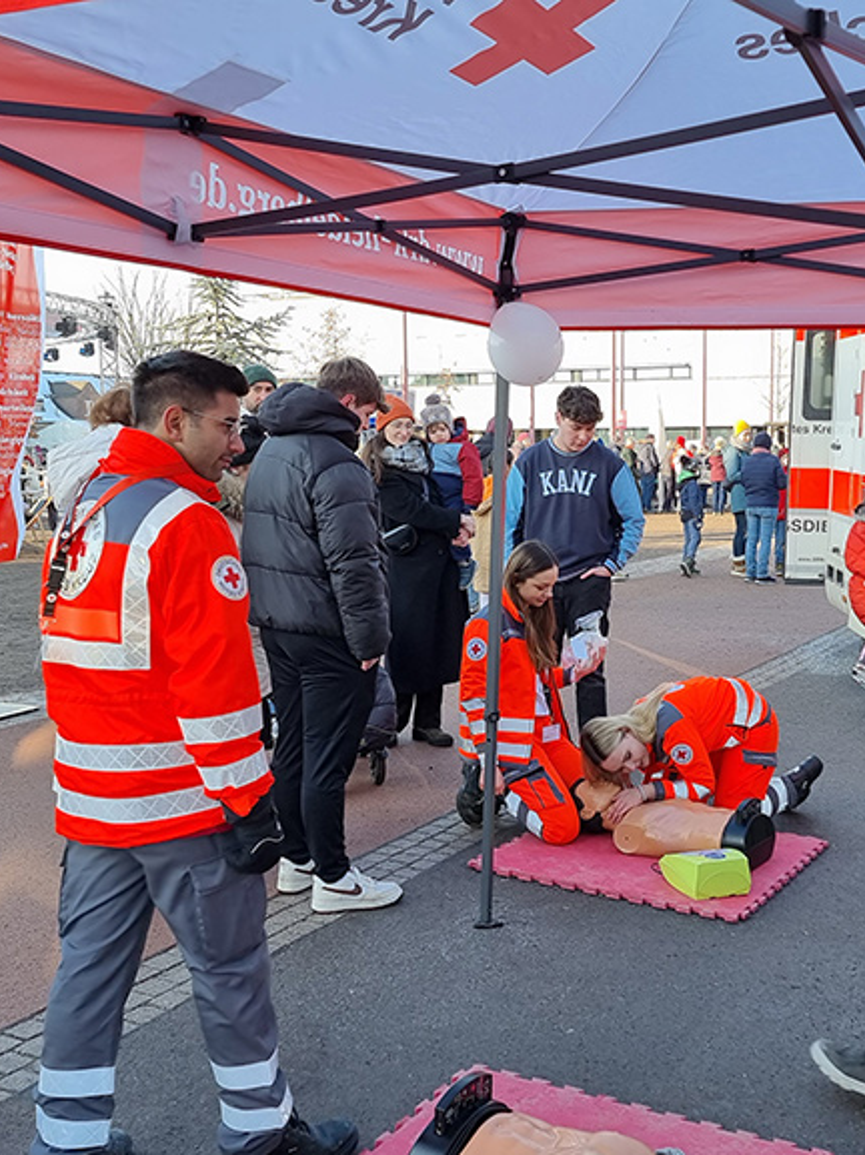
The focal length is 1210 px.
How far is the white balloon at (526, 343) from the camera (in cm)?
429.3
